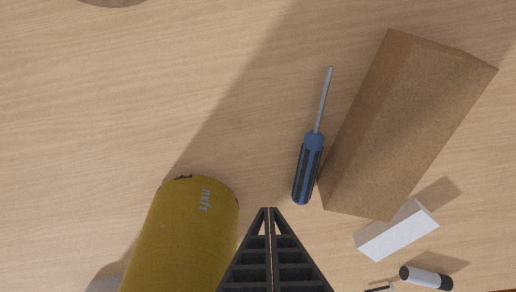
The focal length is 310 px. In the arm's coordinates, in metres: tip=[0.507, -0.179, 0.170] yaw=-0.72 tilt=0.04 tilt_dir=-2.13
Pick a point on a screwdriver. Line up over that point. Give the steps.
Screwdriver: pixel (311, 152)
Spot straight below the gripper: (263, 129)
Gap right in the image ≈ 0.031 m
Gap up in the image ≈ -0.011 m
Image right, in the arm's axes = (cos(yaw), sin(yaw)) = (cos(-0.72), sin(-0.72)) = (0.752, -0.659)
Image up, in the arm's axes = (-sin(yaw), cos(yaw)) = (0.659, 0.752)
Move = gap right · image right + gap up · image up = 0.031 · (0.752, -0.659) + (-0.011) · (0.659, 0.752) = (0.016, -0.029) m
Goal = tip + move = (0.507, -0.179) + (0.016, -0.029) = (0.523, -0.208) m
Distance to move = √(0.016² + (-0.029)²) = 0.033 m
Lined up to begin with (within 0.02 m)? 0.033 ≥ 0.02, so no
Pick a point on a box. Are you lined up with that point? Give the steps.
Box: pixel (399, 124)
Spot straight below the gripper: (263, 129)
Gap right in the image ≈ 0.074 m
Gap up in the image ≈ 0.021 m
Image right, in the arm's axes = (cos(yaw), sin(yaw)) = (cos(-0.72), sin(-0.72)) = (0.752, -0.659)
Image up, in the arm's axes = (-sin(yaw), cos(yaw)) = (0.659, 0.752)
Move = gap right · image right + gap up · image up = 0.074 · (0.752, -0.659) + 0.021 · (0.659, 0.752) = (0.069, -0.033) m
Goal = tip + move = (0.507, -0.179) + (0.069, -0.033) = (0.576, -0.212) m
Distance to move = √(0.069² + (-0.033)²) = 0.076 m
Lined up (within 0.02 m)? 0.076 ≥ 0.02, so no
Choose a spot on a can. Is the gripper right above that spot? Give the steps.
Can: pixel (185, 237)
Spot straight below the gripper: (263, 129)
Gap right in the image ≈ -0.048 m
Gap up in the image ≈ -0.034 m
Image right, in the arm's axes = (cos(yaw), sin(yaw)) = (cos(-0.72), sin(-0.72)) = (0.752, -0.659)
Image up, in the arm's axes = (-sin(yaw), cos(yaw)) = (0.659, 0.752)
Move = gap right · image right + gap up · image up = -0.048 · (0.752, -0.659) + (-0.034) · (0.659, 0.752) = (-0.059, 0.006) m
Goal = tip + move = (0.507, -0.179) + (-0.059, 0.006) = (0.448, -0.173) m
Distance to move = √((-0.059)² + 0.006²) = 0.059 m
Lined up (within 0.02 m)? 0.059 ≥ 0.02, so no
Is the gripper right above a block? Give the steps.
Block: pixel (396, 231)
Spot straight below the gripper: (263, 129)
Gap right in the image ≈ 0.103 m
Gap up in the image ≈ -0.089 m
Image right, in the arm's axes = (cos(yaw), sin(yaw)) = (cos(-0.72), sin(-0.72)) = (0.752, -0.659)
Image up, in the arm's axes = (-sin(yaw), cos(yaw)) = (0.659, 0.752)
Move = gap right · image right + gap up · image up = 0.103 · (0.752, -0.659) + (-0.089) · (0.659, 0.752) = (0.019, -0.135) m
Goal = tip + move = (0.507, -0.179) + (0.019, -0.135) = (0.526, -0.314) m
Distance to move = √(0.019² + (-0.135)²) = 0.136 m
Lined up (within 0.02 m)? 0.136 ≥ 0.02, so no
